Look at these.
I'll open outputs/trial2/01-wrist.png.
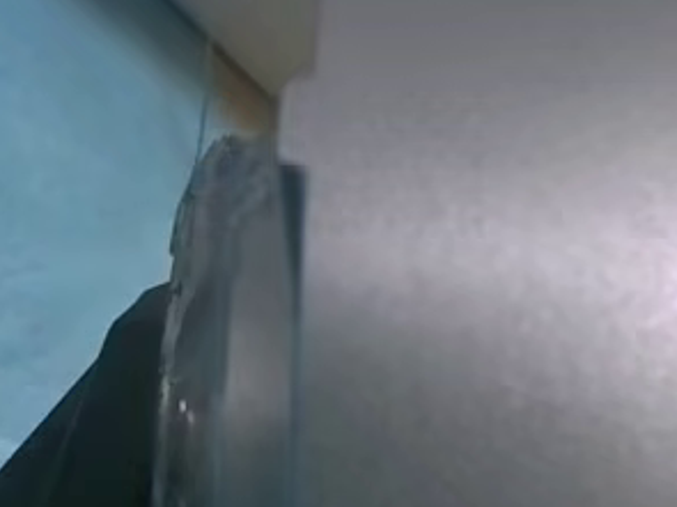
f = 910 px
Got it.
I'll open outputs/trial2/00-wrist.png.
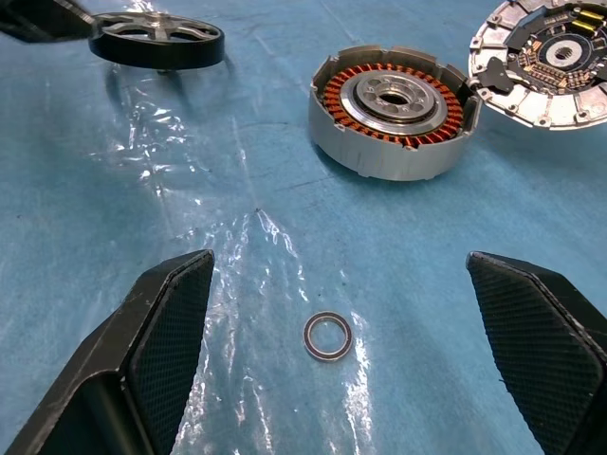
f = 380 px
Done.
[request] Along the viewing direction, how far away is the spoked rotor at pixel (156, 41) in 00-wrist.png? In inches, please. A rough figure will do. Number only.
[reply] 8
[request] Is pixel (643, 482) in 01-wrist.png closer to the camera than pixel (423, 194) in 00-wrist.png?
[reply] Yes.
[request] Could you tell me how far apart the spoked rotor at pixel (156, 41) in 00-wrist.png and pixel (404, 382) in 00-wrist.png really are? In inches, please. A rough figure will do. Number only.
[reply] 9
